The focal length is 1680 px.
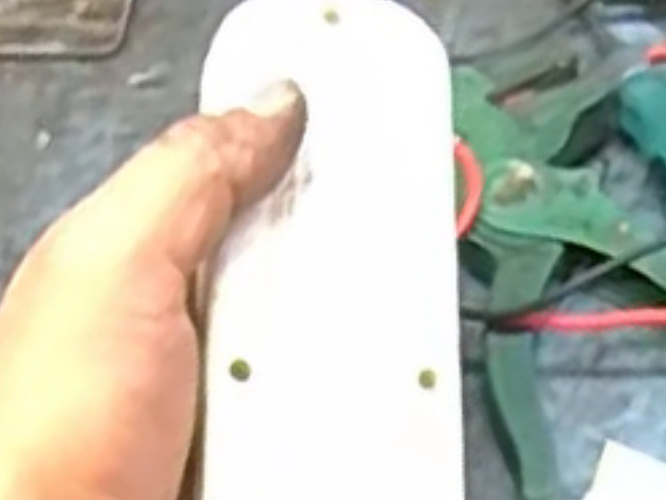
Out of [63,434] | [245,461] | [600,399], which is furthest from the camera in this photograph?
[600,399]

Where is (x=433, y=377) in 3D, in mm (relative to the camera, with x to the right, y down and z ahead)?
(23, 29, 376)

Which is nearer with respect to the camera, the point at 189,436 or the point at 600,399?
the point at 189,436

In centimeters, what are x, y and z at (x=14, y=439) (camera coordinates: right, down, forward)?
(-6.3, 3.8, 33.1)

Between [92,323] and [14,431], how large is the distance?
0.026m

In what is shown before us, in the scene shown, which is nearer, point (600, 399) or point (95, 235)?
point (95, 235)

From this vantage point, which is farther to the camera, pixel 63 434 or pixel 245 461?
pixel 245 461

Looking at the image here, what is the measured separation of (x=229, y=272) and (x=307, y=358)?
26 mm

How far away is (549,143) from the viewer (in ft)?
1.654

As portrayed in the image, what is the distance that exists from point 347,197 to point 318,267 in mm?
19

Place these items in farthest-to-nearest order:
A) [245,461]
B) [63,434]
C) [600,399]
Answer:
[600,399], [245,461], [63,434]

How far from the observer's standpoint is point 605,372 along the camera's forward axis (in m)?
0.462

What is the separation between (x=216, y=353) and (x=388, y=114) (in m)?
0.073

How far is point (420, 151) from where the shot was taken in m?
0.396

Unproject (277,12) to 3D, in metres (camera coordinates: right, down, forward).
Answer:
(-0.013, -0.056, 0.400)

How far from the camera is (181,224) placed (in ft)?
1.145

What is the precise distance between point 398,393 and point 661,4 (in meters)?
0.261

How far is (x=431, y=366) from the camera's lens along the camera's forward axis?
377 millimetres

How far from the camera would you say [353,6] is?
0.406m

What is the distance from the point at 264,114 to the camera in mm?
371

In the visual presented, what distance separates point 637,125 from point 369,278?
0.524ft

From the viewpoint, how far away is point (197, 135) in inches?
14.01

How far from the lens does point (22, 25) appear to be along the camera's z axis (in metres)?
0.600
